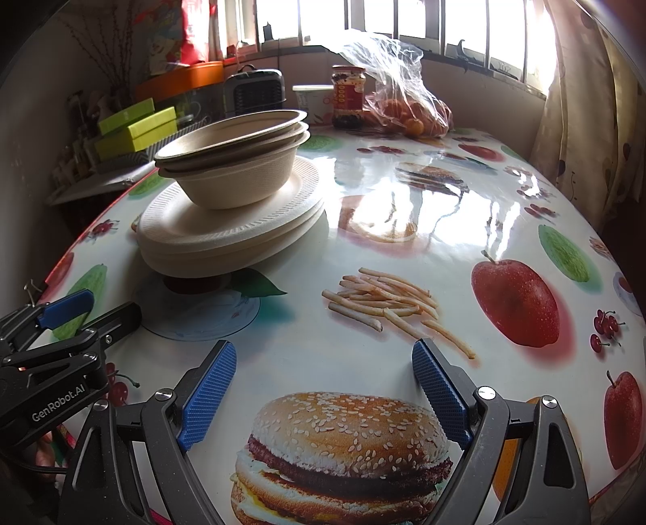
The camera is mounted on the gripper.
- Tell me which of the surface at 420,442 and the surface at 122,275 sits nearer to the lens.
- the surface at 420,442
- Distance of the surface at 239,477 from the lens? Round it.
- 3 inches
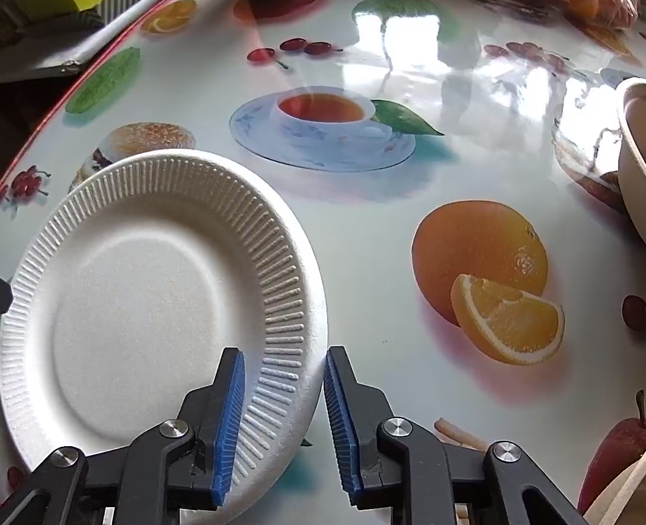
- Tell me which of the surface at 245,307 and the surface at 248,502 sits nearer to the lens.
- the surface at 248,502
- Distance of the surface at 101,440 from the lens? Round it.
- 5 inches
